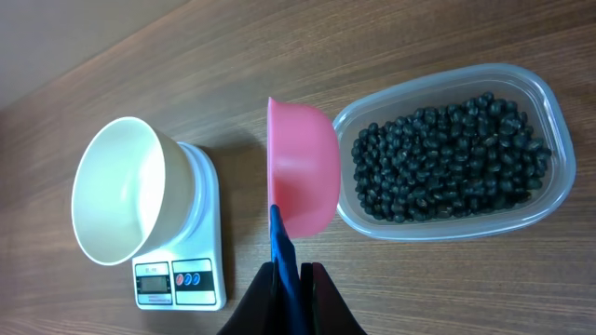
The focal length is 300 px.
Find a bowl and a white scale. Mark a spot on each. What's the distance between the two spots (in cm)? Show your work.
Bowl: at (445, 87), depth ≈ 23.2 cm
White scale: at (177, 271), depth ≈ 38.3 cm
Gap across the image ≈ 32.9 cm
Depth gap = 38.3 - 23.2 = 15.1 cm
Straight-line distance = sqrt(gap across the image^2 + depth gap^2) = sqrt(32.9^2 + 15.1^2) = 36.2 cm
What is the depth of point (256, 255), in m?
0.359
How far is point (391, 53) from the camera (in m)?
0.324
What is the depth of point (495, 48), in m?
0.278
